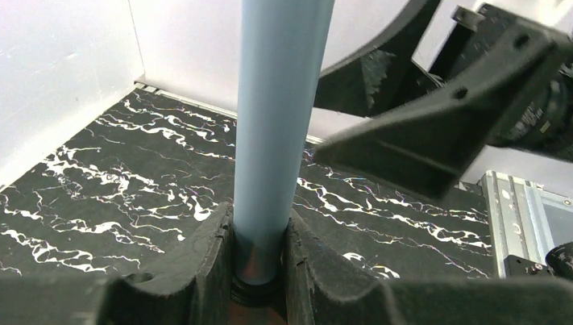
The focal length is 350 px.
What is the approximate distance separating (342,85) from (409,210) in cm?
37.3

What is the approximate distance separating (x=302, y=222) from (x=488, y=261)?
505mm

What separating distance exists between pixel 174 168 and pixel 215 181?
7.3 centimetres

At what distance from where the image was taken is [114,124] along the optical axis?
624 millimetres

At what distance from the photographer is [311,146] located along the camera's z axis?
2.116ft

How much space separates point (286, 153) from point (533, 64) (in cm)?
13.8

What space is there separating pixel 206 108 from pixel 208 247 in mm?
633

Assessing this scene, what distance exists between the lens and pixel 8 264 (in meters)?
0.405

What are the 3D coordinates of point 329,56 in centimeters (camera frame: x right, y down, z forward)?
(7.2, -18.0, 60.3)

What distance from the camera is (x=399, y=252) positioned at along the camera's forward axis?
19.90 inches

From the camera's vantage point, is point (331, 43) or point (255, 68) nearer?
point (255, 68)

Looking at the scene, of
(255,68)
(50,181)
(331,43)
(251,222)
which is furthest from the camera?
(331,43)

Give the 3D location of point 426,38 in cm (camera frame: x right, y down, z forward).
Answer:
(20.9, -18.5, 53.6)

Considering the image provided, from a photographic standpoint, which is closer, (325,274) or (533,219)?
(325,274)

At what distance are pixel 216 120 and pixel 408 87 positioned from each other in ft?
1.544

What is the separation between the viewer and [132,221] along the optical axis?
0.478 m

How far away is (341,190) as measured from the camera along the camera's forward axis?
57.8 centimetres

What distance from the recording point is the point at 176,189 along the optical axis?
532 millimetres

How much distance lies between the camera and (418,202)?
0.583m

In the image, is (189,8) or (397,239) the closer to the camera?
(397,239)

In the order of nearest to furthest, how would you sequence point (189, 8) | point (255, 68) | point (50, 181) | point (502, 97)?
point (255, 68) < point (502, 97) < point (50, 181) < point (189, 8)

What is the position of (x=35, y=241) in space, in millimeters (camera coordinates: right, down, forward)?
(-331, 104, 432)

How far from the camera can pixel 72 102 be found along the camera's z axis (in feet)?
1.953
